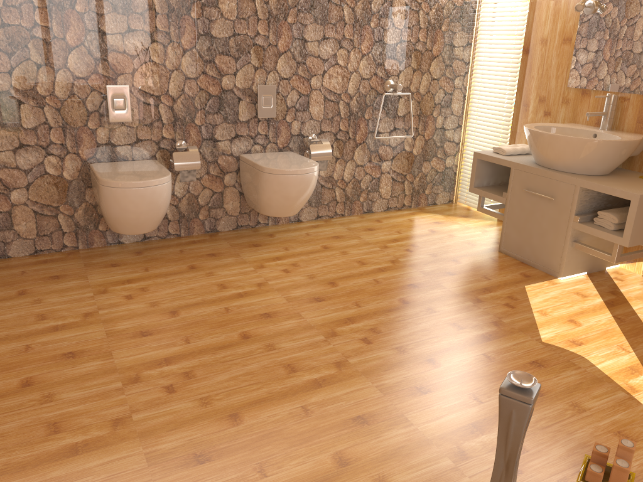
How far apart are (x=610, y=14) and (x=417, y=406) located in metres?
2.57

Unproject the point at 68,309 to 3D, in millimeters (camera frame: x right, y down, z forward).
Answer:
(-1162, 313, 2559)

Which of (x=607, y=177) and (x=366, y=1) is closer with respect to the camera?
(x=607, y=177)

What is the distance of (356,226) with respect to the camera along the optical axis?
3866mm

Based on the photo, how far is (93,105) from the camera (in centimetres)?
303

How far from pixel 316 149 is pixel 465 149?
137 cm

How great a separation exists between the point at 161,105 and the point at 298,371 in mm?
1861

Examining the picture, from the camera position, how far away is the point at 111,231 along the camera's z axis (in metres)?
3.29

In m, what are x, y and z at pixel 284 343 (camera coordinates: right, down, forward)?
(-0.16, 0.43, 2.34)

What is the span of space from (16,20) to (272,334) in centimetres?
201

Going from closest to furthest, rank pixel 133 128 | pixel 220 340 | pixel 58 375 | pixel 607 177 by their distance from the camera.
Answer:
pixel 58 375 → pixel 220 340 → pixel 607 177 → pixel 133 128

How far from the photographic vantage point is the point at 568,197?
2.98 m

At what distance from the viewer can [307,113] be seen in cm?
364

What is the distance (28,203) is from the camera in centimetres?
304

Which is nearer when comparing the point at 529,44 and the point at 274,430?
the point at 274,430

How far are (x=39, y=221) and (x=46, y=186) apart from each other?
207 mm

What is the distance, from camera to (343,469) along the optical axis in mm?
1661

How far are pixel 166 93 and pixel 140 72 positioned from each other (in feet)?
0.58

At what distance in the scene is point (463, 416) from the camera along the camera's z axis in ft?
6.29

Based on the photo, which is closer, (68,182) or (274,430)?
(274,430)

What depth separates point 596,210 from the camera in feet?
9.97

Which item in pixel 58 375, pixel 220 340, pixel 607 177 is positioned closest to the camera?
pixel 58 375

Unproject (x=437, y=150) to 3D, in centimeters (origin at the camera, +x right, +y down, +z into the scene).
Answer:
(89, -69, 425)
